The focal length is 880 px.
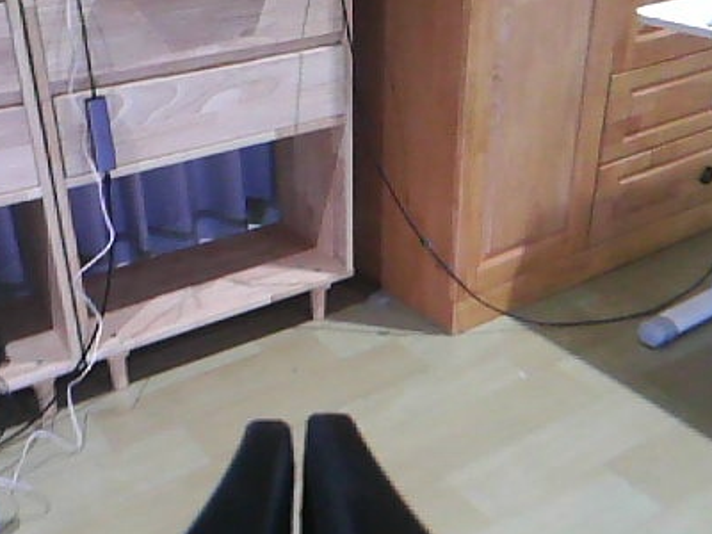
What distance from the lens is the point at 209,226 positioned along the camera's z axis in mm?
2078

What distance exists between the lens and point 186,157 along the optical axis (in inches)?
59.60

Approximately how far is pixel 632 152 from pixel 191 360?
1.053 m

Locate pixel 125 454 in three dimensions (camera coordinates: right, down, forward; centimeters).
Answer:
(-40.0, 32.7, 151.6)

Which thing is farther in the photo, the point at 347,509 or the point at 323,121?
the point at 323,121

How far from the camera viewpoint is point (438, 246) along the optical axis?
5.883 feet

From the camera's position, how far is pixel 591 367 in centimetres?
175.5

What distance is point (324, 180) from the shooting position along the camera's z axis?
1826 mm

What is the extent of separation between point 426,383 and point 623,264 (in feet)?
2.262

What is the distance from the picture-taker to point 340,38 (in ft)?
5.263

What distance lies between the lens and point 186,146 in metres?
1.503

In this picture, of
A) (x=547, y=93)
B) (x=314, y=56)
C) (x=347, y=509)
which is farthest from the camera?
(x=547, y=93)

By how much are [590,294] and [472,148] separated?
1.731ft

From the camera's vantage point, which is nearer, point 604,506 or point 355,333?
point 604,506

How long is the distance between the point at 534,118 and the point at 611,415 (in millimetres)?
576

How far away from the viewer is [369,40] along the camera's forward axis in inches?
69.03

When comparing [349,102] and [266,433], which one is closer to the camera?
[266,433]

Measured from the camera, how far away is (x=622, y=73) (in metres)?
1.843

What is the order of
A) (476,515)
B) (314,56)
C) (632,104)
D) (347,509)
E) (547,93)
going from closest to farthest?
(347,509), (476,515), (314,56), (547,93), (632,104)

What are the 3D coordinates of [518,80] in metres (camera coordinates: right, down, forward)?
(0.303, -0.347, 1.667)

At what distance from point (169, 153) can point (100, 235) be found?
0.277 meters

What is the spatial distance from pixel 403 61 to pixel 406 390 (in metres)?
0.628

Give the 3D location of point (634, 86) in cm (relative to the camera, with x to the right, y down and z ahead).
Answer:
(57.8, -37.7, 188.5)
